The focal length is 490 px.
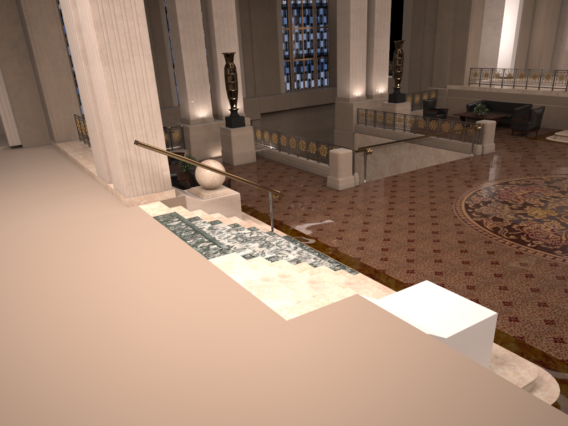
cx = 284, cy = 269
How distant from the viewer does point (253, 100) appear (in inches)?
848

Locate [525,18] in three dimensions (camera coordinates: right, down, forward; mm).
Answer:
(9821, -10185, 19868)

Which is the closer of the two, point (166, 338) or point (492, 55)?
point (166, 338)

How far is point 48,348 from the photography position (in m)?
3.88

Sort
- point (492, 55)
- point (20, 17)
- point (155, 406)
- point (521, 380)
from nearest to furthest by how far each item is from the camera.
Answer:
point (155, 406)
point (521, 380)
point (20, 17)
point (492, 55)

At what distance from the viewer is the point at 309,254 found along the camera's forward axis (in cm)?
691

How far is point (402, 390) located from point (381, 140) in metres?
13.6

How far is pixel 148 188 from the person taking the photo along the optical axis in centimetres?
721

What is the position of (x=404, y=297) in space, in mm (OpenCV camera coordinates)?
(1145, 265, 4638)

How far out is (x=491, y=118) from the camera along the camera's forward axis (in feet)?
50.4

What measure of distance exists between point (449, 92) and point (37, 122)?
1432cm

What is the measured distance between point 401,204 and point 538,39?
51.4 feet

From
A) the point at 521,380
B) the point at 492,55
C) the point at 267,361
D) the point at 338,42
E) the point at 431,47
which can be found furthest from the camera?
the point at 492,55

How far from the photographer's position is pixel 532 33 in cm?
2028

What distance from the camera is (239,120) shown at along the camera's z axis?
42.7ft

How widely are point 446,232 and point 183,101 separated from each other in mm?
8932

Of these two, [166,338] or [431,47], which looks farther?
[431,47]

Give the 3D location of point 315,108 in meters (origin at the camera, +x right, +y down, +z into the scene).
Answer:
(1.58, -7.95, 24.19)

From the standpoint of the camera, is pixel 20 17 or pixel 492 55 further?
pixel 492 55

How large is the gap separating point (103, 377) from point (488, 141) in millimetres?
12267

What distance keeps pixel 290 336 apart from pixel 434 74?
59.7 ft

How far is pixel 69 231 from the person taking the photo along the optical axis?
6306mm

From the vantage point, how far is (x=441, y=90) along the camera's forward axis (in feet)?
61.3
